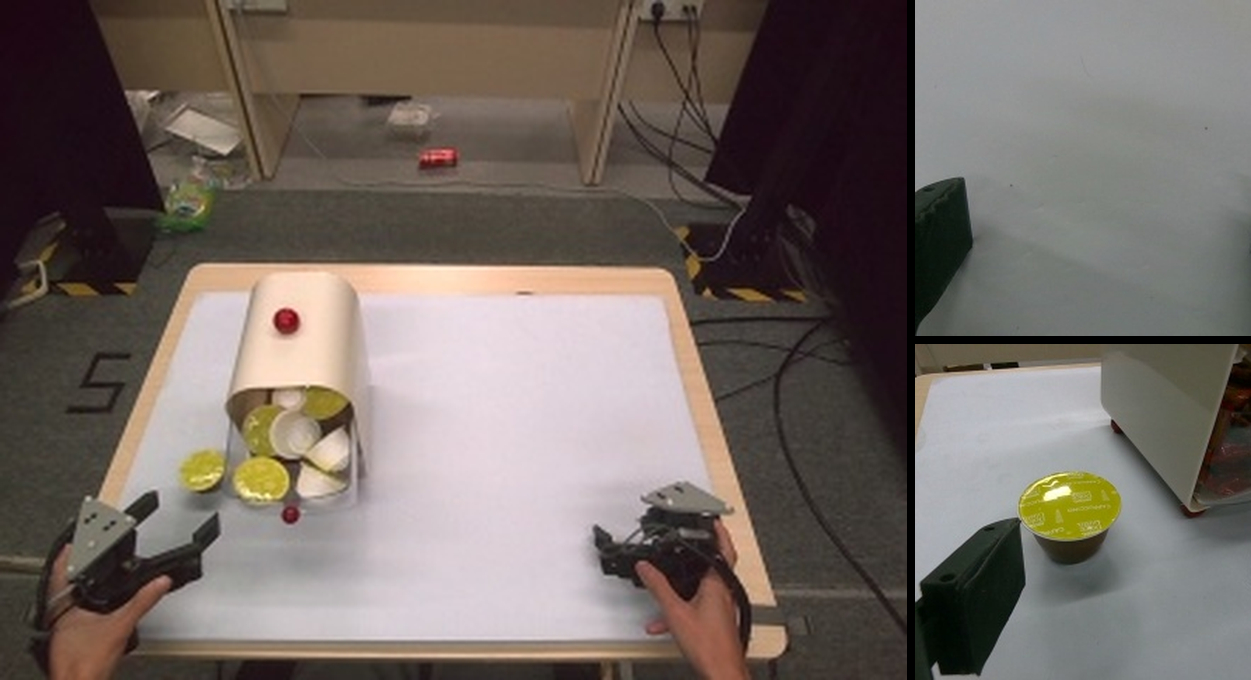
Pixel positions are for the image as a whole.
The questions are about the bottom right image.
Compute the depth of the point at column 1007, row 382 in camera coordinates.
15.2 in
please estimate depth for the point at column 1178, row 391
6.3 in
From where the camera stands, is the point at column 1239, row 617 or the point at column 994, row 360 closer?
the point at column 1239, row 617
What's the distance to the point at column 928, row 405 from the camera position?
13.4 in
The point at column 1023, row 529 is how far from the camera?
7.7 in
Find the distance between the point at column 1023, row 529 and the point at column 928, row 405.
9.0 in
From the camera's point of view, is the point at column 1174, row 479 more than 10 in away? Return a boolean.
false
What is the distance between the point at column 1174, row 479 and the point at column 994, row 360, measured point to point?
63.5 in
